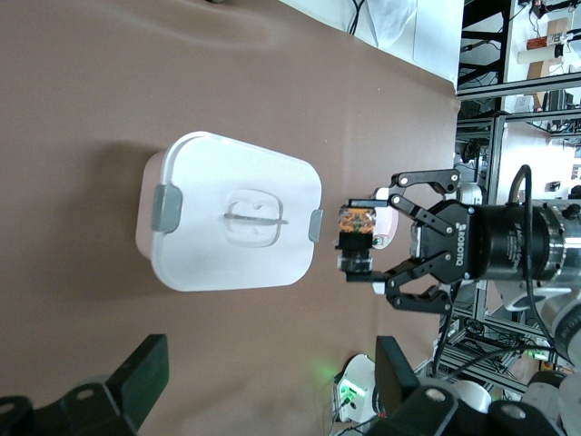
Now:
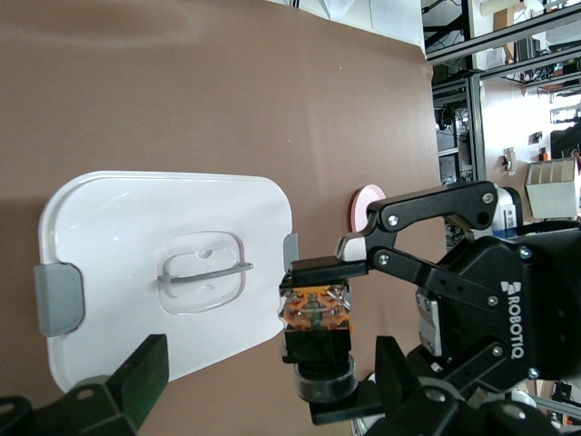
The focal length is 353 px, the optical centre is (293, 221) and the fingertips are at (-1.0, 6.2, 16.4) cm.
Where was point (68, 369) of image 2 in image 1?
[163, 257]
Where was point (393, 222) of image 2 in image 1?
[404, 181]
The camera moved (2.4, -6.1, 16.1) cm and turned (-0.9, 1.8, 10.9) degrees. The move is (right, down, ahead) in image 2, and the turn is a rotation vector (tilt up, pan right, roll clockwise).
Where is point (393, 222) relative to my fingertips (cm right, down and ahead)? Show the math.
In image 1: (404, 181)
Lens distortion: small
Without the rotation = (404, 181) rotated by (0.9, -1.8, -10.9) degrees = (382, 157)
Shift in y = 157 - 222 = -65 px
Pixels from centre = 157 - 221 = -64 px
Depth = (focal length * move down - pixels from centre * move ahead) / shift = (353 * (-6.1) - (-64) * 16.1) / (-65) = (-2153.3 - (-1030.4)) / (-65) = -1122.9 / (-65) = 17.3 cm
Right of the camera = (x - centre x) * depth / focal length = (393 - 293) * 17.3 / 353 = 4.9 cm
Down from the camera = (y - centre y) * depth / focal length = (222 - 221) * 17.3 / 353 = 0.0 cm
From the fingertips = (right, down, depth) - fingertips = (4.9, 0.0, 17.3) - (-1.0, 6.2, 16.4) = (5.9, -6.2, 0.9) cm
Is that point where the fingertips would close? no
